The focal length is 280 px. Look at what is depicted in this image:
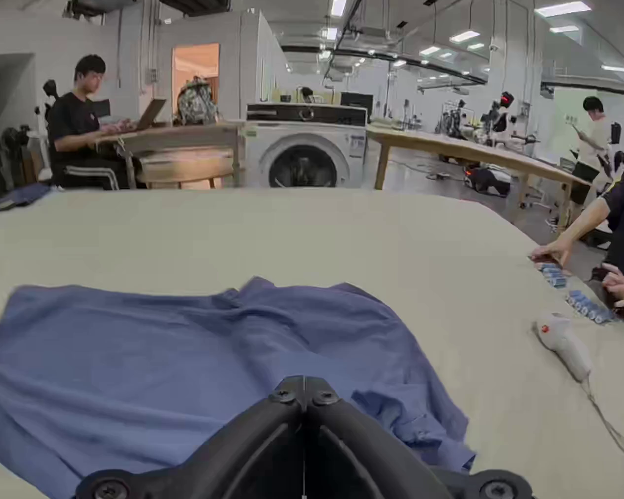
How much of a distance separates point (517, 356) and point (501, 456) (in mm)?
162

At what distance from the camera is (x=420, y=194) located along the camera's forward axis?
0.934 metres

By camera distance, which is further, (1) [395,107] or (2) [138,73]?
(1) [395,107]

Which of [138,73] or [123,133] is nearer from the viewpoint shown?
[123,133]

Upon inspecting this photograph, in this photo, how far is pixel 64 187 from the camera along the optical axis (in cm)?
131.5

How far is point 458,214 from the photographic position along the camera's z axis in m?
0.796

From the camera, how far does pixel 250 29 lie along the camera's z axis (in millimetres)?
4695

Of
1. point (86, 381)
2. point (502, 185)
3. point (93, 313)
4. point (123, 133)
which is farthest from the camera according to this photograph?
point (502, 185)

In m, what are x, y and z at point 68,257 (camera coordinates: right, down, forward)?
(-0.514, 0.013, 0.441)

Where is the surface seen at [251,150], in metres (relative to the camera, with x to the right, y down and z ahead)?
(-0.300, -0.494, 1.310)

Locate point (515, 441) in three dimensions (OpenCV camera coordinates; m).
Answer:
(0.217, 0.200, 0.196)

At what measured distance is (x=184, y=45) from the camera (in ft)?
15.406

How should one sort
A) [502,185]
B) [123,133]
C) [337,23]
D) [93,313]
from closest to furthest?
[93,313], [123,133], [502,185], [337,23]

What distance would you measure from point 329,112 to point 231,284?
109.6 cm

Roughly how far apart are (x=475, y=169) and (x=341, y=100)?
4.956 meters

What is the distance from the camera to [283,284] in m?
0.433

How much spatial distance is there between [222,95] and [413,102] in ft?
16.766

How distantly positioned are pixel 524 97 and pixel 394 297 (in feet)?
22.786

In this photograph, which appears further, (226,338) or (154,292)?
(154,292)

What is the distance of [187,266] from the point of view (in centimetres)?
45.7

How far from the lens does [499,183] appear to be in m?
3.404

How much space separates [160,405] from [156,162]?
195.2 cm

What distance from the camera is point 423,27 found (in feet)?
19.576
